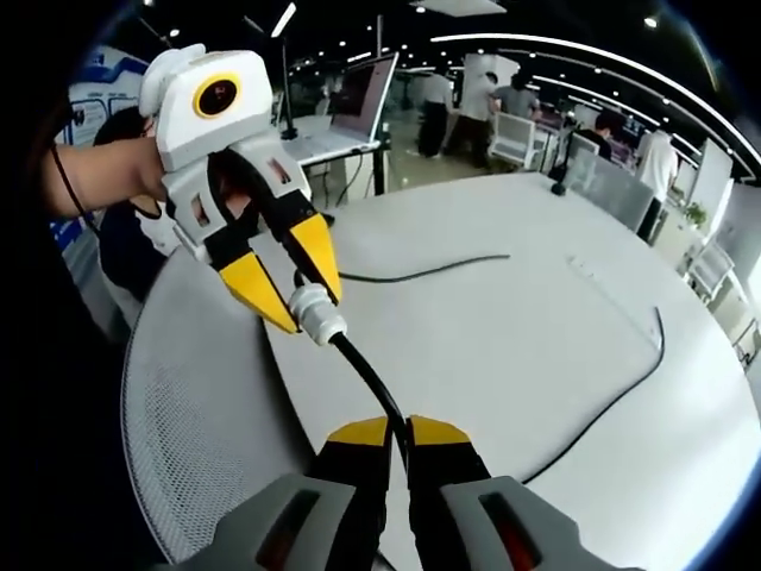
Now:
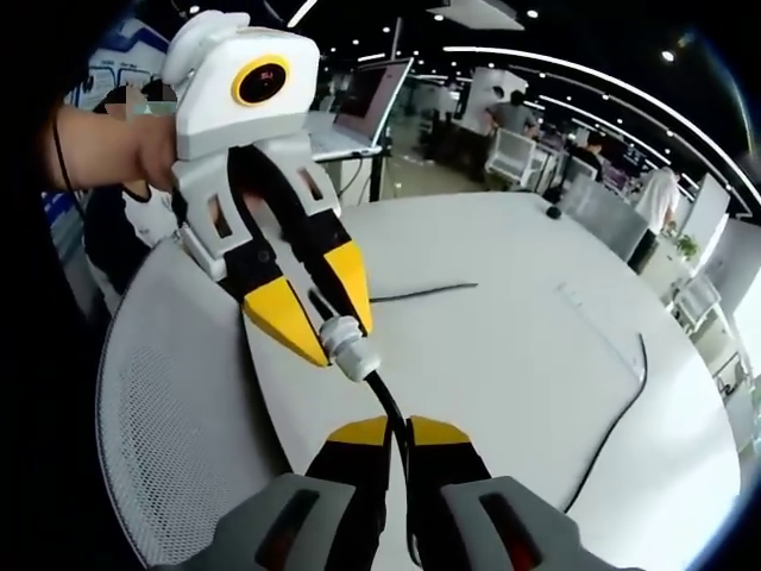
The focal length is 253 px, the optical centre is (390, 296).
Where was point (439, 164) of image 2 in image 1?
[443, 155]
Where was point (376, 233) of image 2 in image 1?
[379, 223]
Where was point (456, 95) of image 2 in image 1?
[450, 85]
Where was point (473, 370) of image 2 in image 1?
[486, 345]
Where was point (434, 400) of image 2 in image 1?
[448, 375]
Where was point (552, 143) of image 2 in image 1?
[551, 122]
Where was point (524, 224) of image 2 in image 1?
[528, 202]
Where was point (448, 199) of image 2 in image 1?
[451, 185]
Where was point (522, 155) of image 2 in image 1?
[523, 137]
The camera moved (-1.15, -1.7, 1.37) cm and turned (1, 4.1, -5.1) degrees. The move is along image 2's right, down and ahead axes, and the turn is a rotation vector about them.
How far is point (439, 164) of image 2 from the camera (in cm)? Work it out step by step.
Match in image 1: (443, 155)
Lens distortion: too large to triangulate
Estimated depth ≈ 347.6 cm
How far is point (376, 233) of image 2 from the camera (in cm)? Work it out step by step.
Match in image 1: (379, 223)
Lens distortion: small
With the camera's turn undone = (379, 223) rotated by (-1, -4.1, 5.1) degrees = (367, 226)
Parallax in x = 367 − 376 = -9 px, too small to triangulate
Estimated depth ≈ 51.8 cm
